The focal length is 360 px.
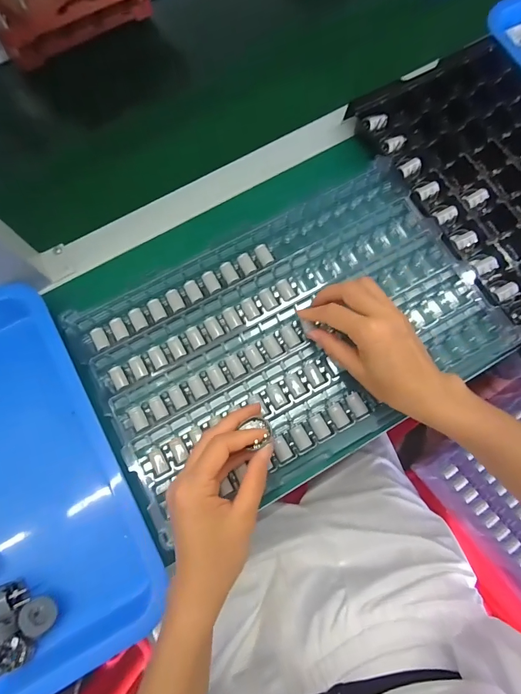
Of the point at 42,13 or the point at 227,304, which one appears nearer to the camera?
the point at 227,304

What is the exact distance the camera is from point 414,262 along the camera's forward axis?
37.1 cm

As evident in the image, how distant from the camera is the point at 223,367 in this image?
1.122ft

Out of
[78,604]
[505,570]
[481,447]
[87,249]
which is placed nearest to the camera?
[481,447]

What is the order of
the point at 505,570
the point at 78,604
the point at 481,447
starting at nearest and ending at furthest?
the point at 481,447 → the point at 78,604 → the point at 505,570

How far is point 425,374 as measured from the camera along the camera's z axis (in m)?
0.289

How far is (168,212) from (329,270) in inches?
7.24

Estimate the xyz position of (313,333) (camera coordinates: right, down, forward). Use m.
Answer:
(0.048, -0.011, 0.329)

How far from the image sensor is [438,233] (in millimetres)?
371

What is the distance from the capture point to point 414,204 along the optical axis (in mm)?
383

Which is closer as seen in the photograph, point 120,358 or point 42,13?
point 120,358

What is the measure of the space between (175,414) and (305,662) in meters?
0.265

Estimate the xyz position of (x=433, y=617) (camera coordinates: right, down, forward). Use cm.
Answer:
(17.8, 28.0, 36.3)

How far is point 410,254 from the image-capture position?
1.232 feet

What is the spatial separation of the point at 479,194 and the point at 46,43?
1.764 feet

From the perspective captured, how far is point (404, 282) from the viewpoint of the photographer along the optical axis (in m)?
0.363

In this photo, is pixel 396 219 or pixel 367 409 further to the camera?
pixel 396 219

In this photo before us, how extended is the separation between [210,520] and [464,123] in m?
0.480

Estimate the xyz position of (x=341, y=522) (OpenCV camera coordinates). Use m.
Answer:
(0.106, 0.231, 0.467)

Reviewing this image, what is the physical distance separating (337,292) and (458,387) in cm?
12.4

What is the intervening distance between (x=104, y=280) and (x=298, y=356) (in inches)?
8.34

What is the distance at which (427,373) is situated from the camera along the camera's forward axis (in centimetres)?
29.0

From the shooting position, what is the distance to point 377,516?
1.566 feet
